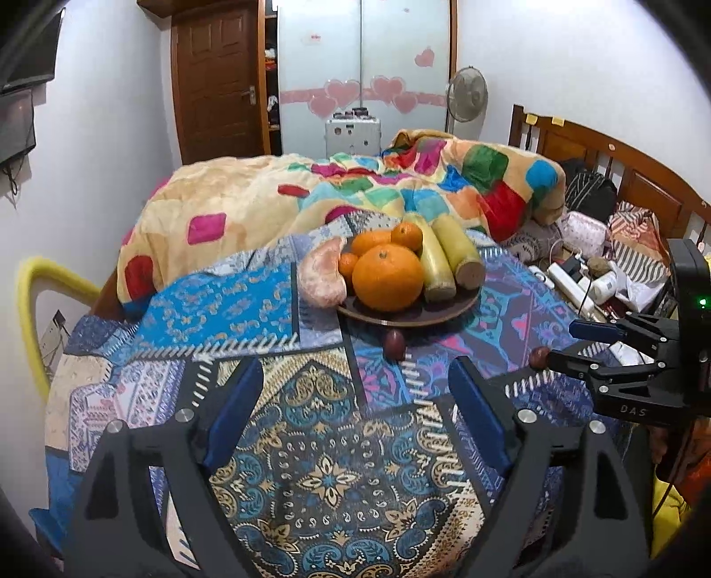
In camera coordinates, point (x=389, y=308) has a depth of 0.244 metres.
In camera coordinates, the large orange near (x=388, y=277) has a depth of 0.233 metres.
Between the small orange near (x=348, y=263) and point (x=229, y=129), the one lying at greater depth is point (x=229, y=129).
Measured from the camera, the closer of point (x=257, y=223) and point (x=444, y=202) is point (x=257, y=223).
